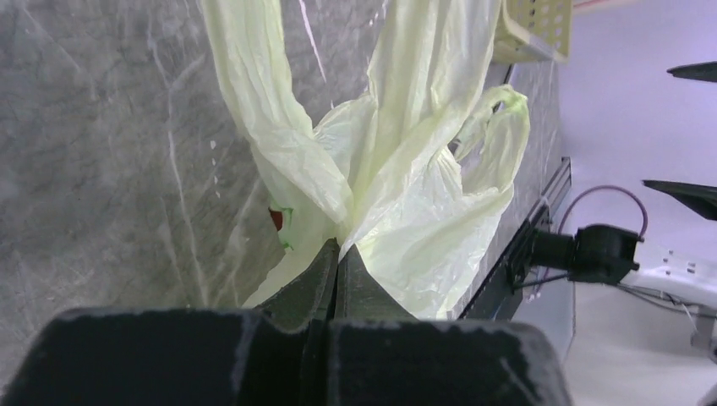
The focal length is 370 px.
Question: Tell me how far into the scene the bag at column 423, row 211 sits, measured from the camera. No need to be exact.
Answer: 19cm

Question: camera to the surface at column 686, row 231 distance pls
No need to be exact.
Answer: 73cm

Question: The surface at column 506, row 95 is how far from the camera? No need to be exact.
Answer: 37cm

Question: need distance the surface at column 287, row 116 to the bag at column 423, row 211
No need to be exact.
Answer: 9cm

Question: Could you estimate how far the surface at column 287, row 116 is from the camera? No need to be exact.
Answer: 15cm

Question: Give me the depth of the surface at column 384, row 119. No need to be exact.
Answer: 17cm

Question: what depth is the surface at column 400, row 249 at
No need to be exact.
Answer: 18cm

